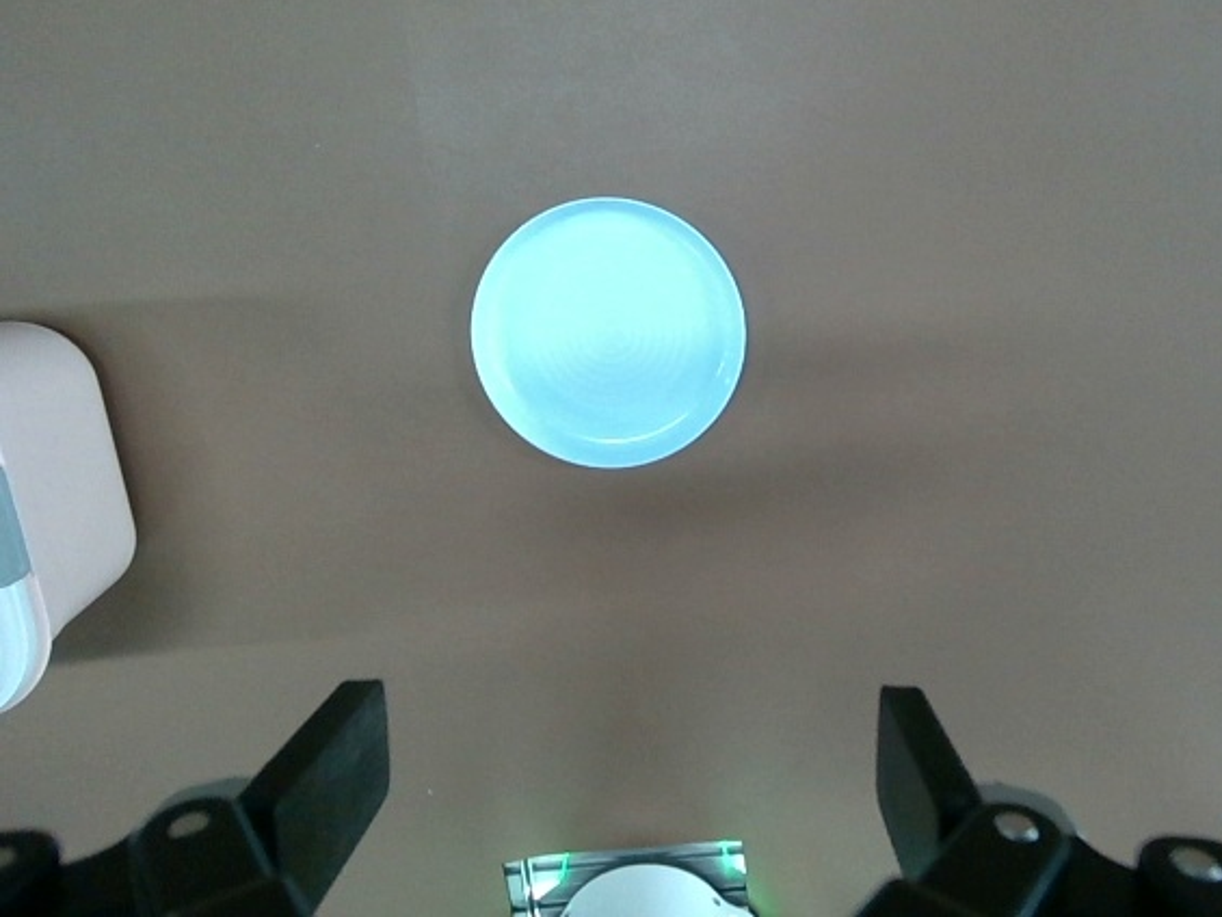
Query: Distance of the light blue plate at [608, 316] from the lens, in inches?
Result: 22.6
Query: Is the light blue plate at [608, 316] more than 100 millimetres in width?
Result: Yep.
